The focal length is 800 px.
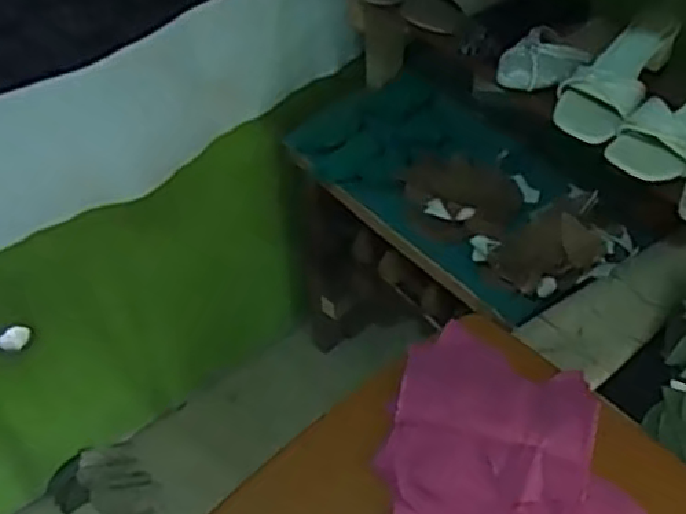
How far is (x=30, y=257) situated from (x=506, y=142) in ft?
2.44

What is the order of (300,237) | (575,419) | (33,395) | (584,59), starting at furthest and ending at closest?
1. (300,237)
2. (33,395)
3. (584,59)
4. (575,419)

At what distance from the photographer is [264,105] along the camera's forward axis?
50.96 inches

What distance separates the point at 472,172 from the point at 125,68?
0.50 metres

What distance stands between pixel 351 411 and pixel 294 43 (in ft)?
2.11

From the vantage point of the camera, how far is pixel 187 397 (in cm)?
163.4

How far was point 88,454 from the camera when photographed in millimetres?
1569

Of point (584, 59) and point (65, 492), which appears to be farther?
point (65, 492)

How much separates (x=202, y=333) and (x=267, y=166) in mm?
375

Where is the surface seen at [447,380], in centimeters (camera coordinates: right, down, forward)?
(11.7, 13.7, 87.1)

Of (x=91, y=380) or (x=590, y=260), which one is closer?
(x=590, y=260)

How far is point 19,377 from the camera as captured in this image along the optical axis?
1.34m

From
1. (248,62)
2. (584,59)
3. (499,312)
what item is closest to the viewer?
(584,59)

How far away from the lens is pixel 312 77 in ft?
4.39

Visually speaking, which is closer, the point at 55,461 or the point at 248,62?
the point at 248,62

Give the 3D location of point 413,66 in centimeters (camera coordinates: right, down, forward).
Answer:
(11.8, -30.7, 132.8)

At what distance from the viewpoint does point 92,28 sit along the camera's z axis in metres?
1.01

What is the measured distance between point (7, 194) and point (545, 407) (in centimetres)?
74.1

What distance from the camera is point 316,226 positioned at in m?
1.53

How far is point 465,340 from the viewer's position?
2.952 feet

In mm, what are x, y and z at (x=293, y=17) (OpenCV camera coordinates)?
(-69, -351, 1225)

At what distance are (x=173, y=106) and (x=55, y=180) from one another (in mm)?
190

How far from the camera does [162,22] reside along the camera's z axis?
107.0 centimetres
